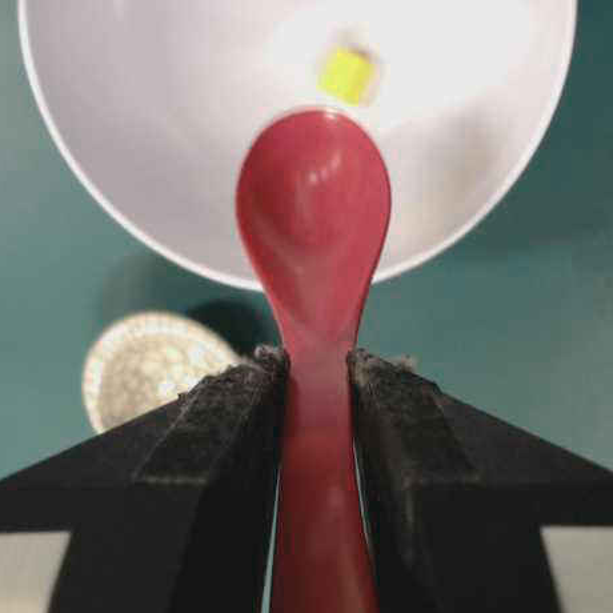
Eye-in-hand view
Checking: how far is the bowl at pixel (124, 121) from my camera right now (cm)? Tell me briefly.
Estimated at 27.1 cm.

What's the yellow hexagonal prism block at pixel (348, 73)'s width (cm)? Tell me briefly.
I'd say 1.7 cm.

